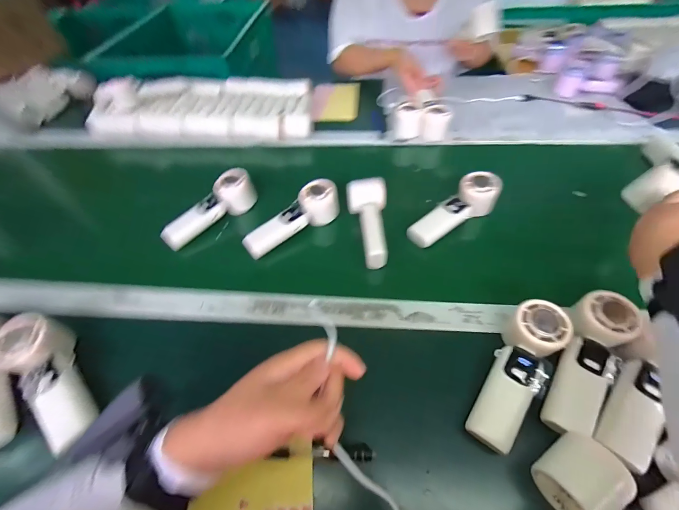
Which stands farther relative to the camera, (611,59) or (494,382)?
(611,59)

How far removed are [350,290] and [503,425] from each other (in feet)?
1.043

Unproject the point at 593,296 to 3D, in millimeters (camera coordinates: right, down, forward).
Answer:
(291, 48, 346)

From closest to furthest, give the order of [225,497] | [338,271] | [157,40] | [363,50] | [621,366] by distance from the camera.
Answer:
1. [225,497]
2. [621,366]
3. [338,271]
4. [363,50]
5. [157,40]

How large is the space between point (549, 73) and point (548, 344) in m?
0.814

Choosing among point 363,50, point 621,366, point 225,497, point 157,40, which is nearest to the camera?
point 225,497

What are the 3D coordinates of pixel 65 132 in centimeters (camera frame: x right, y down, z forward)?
(-81.0, -36.1, 89.0)

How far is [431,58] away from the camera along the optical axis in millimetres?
862

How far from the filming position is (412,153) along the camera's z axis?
0.725 meters

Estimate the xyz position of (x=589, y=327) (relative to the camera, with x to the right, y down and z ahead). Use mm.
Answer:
(280, 81, 339)

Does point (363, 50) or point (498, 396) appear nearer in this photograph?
point (498, 396)

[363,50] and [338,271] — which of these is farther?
[363,50]

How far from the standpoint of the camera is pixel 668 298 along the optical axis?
0.819ft

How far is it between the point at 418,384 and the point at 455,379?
66mm

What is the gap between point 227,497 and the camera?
293 mm

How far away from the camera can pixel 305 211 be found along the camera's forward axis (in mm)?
495

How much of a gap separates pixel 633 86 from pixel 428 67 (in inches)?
18.97

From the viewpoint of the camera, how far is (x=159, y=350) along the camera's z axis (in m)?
0.432

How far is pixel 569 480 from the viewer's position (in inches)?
10.18

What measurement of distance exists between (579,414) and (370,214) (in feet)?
1.125

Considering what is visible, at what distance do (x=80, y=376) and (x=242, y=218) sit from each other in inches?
12.77

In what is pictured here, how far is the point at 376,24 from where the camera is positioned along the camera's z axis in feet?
2.670

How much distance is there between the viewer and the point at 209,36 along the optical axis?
4.400ft
